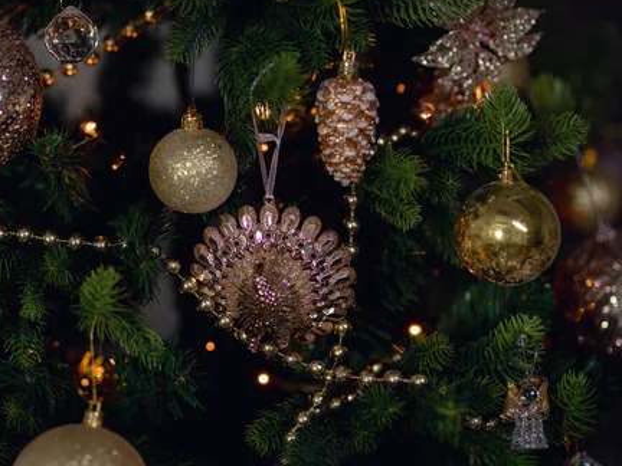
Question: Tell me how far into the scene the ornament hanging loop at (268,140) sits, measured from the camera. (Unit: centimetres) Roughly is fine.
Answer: 92 cm.

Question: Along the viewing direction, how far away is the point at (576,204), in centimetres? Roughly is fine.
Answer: 115 cm.

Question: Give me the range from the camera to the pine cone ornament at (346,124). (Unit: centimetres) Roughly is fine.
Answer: 89 cm.

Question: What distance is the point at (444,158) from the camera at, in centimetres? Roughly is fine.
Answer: 93 cm.

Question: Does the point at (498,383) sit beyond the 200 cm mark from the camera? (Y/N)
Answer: N.

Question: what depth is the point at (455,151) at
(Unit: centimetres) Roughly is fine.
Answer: 92 cm.

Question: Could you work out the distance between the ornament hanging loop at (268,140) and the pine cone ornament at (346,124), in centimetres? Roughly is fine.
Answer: 6 cm.

